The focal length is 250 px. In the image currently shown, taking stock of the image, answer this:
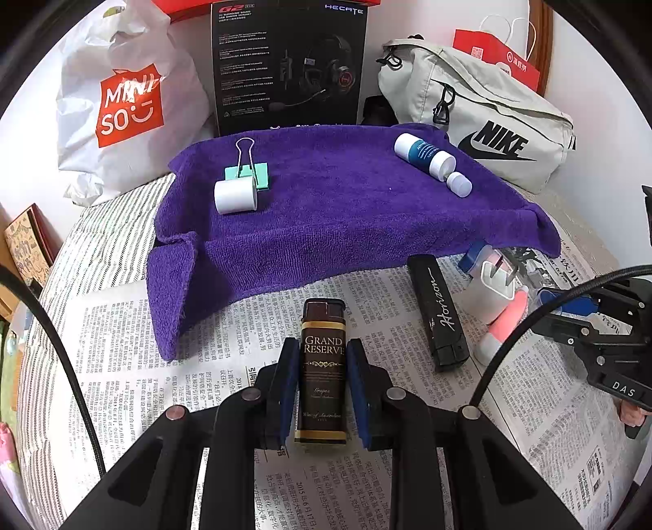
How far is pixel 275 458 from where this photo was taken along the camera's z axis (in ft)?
0.299

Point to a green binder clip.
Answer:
[249,171]

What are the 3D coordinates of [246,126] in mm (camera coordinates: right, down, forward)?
(-105, -221, 291)

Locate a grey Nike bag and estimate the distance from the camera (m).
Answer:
(481, 118), 0.245 m

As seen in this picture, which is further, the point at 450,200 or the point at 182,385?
the point at 450,200

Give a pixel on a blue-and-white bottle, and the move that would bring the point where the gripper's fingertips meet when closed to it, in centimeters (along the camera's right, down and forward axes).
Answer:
[426,155], offset (12.0, -18.2, 11.2)

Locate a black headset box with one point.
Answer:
(287, 65)

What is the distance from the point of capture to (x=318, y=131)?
26.5 centimetres

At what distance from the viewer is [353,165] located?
10.22 inches

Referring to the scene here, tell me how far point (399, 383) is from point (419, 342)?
0.028m

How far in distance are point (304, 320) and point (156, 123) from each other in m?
0.268

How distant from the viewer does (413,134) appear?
0.947 ft

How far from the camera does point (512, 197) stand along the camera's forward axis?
20.0 cm

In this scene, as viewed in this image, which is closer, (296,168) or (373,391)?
(373,391)

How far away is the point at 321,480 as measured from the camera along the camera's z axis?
8.5 centimetres

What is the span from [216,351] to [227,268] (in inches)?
1.81

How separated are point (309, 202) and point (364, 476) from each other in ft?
0.645

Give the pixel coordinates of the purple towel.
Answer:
(334, 220)

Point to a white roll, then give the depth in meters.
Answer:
(235, 196), 0.177 meters

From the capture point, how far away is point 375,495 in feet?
0.258

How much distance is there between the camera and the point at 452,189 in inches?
9.23

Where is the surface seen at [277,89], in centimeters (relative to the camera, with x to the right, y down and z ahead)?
(-5.9, -26.2, 26.0)
